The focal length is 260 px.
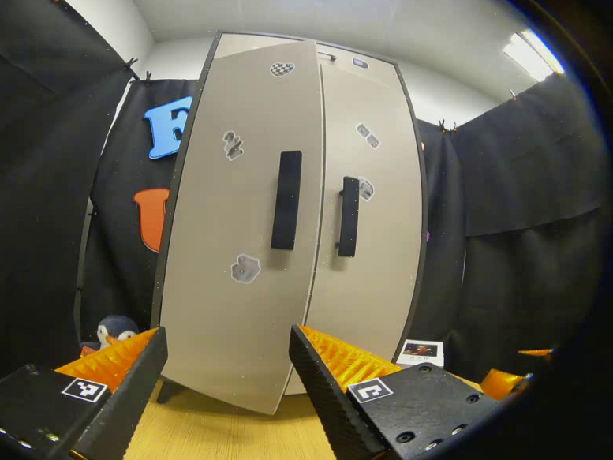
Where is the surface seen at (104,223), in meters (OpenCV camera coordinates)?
(-0.813, -0.020, 0.788)

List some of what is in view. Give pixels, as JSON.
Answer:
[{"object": "tall beige two-door shoe cabinet", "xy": [232, 326]}, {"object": "small grey stickers", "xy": [245, 268]}]

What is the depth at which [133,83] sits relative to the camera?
875mm

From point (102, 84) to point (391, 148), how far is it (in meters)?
1.169

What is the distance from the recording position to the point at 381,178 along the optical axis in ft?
1.516

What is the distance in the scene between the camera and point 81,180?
2.207 feet

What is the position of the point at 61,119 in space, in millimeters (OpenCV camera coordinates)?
(-829, -458, 488)

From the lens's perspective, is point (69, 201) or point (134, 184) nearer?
point (69, 201)

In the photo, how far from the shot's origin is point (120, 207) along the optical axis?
0.814 m

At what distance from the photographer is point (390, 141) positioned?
1.573 ft

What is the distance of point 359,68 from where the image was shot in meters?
0.547

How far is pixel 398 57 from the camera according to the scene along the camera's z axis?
5.753 feet

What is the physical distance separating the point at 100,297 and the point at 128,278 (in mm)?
185

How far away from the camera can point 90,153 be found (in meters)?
0.694

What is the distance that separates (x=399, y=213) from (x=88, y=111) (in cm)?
115.4

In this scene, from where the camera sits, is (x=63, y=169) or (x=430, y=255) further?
(x=430, y=255)

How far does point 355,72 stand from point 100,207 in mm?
1092
